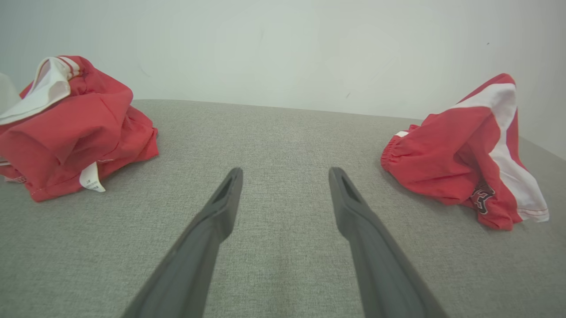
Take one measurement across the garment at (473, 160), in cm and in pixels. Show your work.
Real span ≈ 14.8 cm
Endpoints: (397, 180), (518, 149)
Apparent span = √((518 - 397)² + (180 - 149)²) = 125 px
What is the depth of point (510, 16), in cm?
55.0
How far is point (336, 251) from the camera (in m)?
0.199
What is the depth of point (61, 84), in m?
0.192
